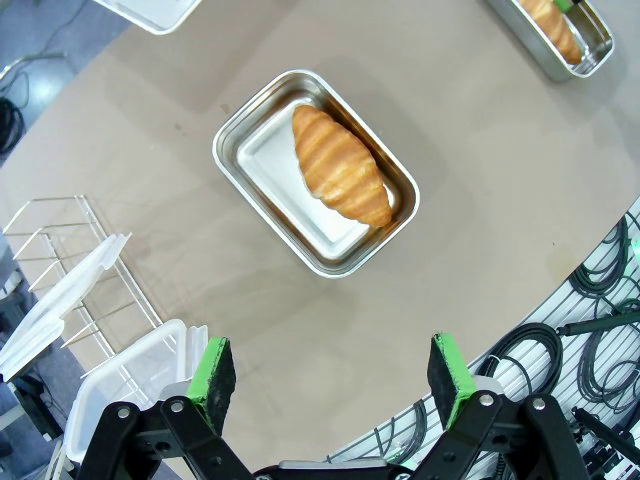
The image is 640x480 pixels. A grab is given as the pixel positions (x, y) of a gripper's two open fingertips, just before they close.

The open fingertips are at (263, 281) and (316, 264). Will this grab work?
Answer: No

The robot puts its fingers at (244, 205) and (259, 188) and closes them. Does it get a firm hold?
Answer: Yes

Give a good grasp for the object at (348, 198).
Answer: [[242, 224], [293, 204]]

